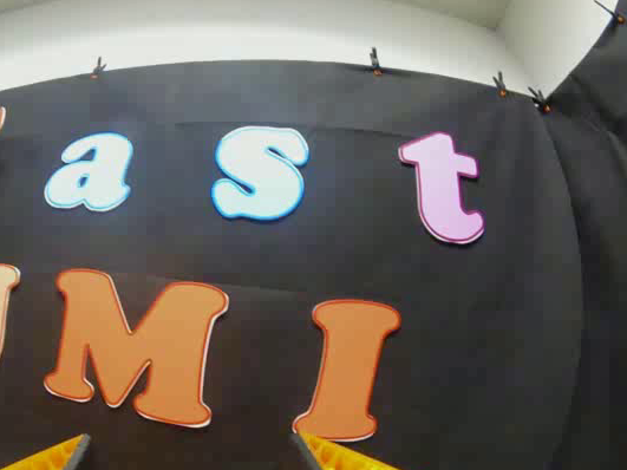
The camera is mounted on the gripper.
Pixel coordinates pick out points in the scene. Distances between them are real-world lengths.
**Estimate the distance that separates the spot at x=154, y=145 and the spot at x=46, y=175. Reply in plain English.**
Straight line: 284 mm.

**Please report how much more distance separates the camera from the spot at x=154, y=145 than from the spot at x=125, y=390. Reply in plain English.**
204 mm farther.

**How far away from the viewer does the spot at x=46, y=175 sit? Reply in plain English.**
Maybe 736 mm.

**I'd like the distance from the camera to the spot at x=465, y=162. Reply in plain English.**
It's 859 mm away.

